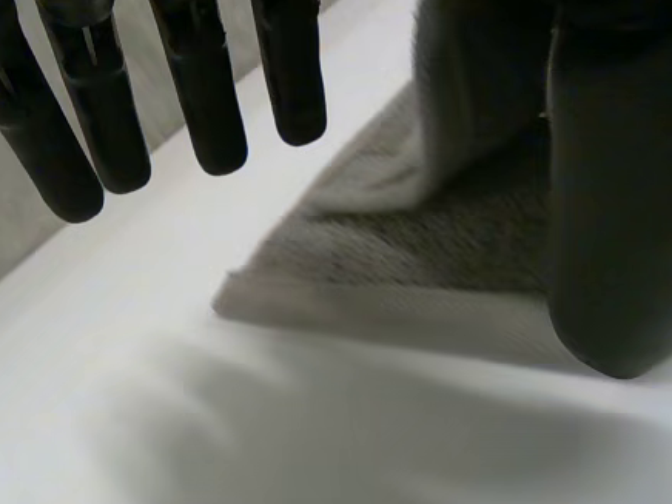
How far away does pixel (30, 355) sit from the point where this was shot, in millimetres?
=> approximately 350 millimetres
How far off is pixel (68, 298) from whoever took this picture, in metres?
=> approximately 0.395 metres
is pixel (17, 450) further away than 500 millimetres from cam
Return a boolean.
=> false
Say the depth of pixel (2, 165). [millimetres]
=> approximately 532 millimetres
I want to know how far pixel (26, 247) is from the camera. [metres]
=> approximately 0.548 metres
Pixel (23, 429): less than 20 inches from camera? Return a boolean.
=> true
